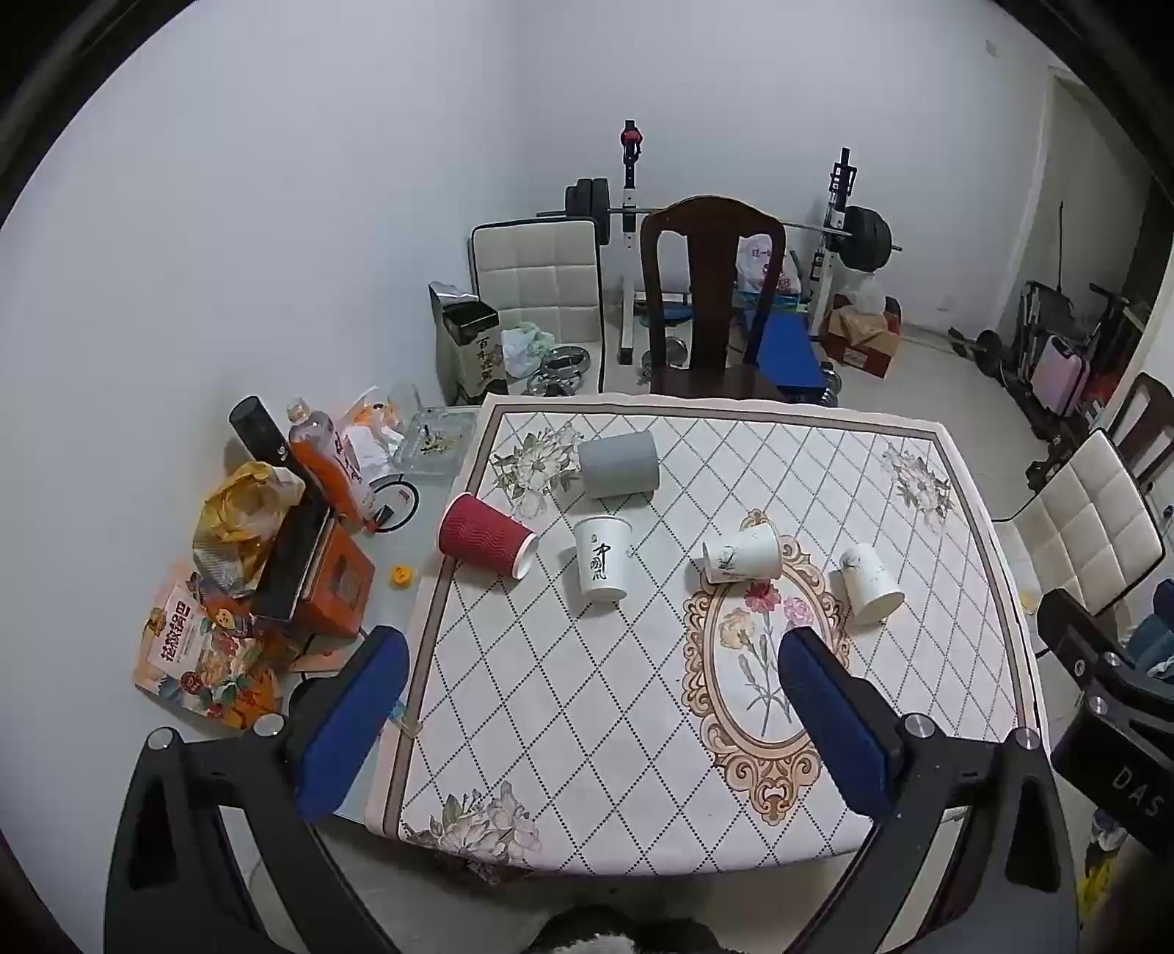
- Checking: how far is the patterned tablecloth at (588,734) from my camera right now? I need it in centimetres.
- about 44.6 cm
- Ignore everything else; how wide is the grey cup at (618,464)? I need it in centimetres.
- about 10.2 cm
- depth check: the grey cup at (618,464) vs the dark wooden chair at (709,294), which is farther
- the dark wooden chair
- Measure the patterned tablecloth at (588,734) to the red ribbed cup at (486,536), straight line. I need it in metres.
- about 0.260 m
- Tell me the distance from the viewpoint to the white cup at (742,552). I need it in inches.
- about 20.1 in
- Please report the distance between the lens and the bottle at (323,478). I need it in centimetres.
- about 55.0 cm
